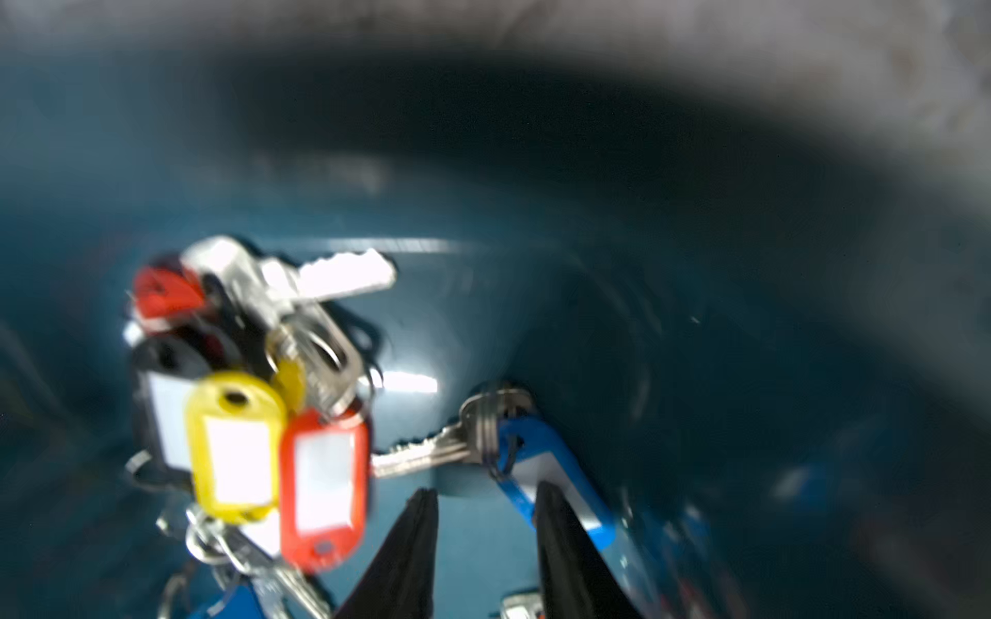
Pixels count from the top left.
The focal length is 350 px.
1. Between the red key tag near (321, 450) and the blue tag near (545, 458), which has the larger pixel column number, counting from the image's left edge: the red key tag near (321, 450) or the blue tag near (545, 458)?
The blue tag
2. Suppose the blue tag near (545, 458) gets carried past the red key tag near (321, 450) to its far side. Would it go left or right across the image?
Left
